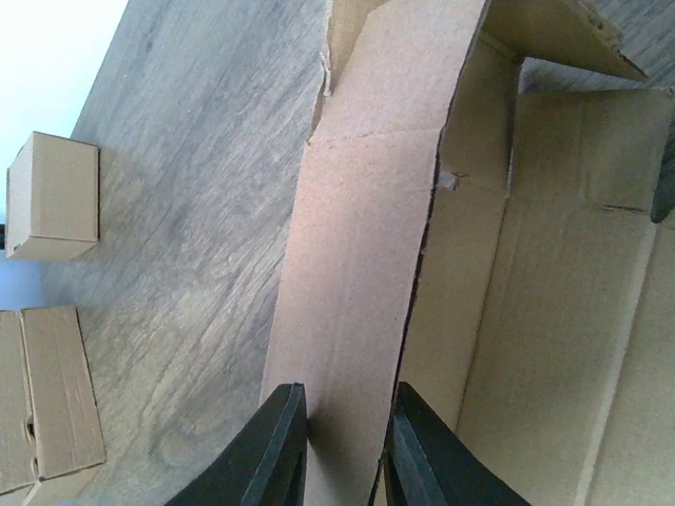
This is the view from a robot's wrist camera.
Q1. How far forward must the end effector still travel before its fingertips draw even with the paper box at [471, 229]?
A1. about 7.0 cm

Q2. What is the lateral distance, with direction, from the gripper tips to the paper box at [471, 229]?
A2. 4.7 cm right

